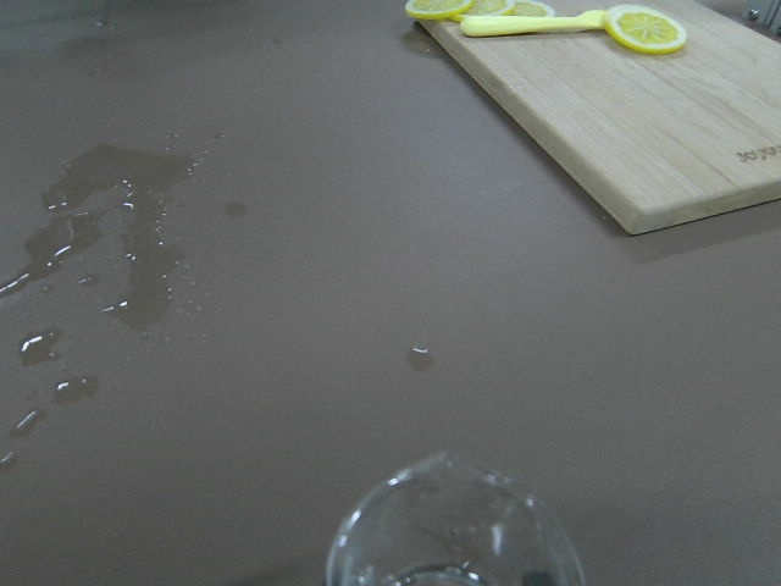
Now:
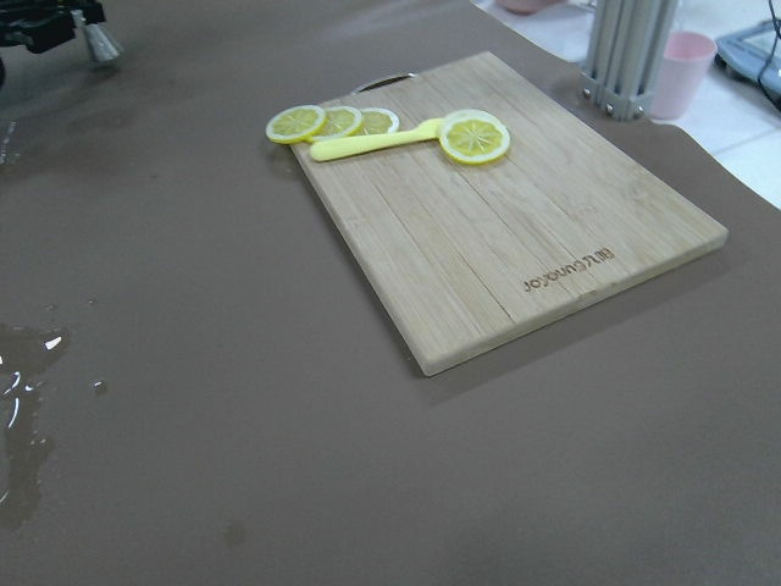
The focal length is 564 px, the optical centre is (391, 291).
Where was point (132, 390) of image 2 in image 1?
[274, 214]
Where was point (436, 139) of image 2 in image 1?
[600, 29]
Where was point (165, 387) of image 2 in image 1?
[314, 215]
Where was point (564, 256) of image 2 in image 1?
[776, 137]
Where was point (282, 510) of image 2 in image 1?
[477, 342]
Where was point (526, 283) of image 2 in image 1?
[740, 155]
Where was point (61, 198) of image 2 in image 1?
[174, 49]
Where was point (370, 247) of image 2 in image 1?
[545, 108]
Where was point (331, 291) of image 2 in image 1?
[497, 150]
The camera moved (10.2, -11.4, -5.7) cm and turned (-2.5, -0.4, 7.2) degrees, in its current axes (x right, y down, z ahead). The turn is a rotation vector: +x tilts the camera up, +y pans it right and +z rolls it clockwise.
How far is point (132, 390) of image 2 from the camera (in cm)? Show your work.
Same point in image 1: (274, 214)
Lens distortion: small
Corrected for the turn = (274, 214) rotated by (2.5, 0.4, -7.2) degrees = (267, 204)
Shift in y = 204 − 390 = -186 px
Pixels from centre = 204 − 291 = -87 px
Depth = (focal length × move down − pixels from centre × move ahead) ÷ shift = (564 × (-11.4) − (-87) × (-5.7)) ÷ (-186) = (-6429.6 − 495.9) ÷ (-186) = -6925.5 ÷ (-186) = 37.2 cm
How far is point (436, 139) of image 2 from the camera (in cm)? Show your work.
Same point in image 1: (600, 29)
Lens distortion: small
Corrected for the turn = (600, 29) rotated by (2.5, 0.4, -7.2) degrees = (572, -27)
Shift in y = -27 − 139 = -166 px
Pixels from centre = -27 − 291 = -318 px
Depth = (focal length × move down − pixels from centre × move ahead) ÷ shift = (564 × (-11.4) − (-318) × (-5.7)) ÷ (-166) = (-6429.6 − 1812.6) ÷ (-166) = -8242.2 ÷ (-166) = 49.7 cm
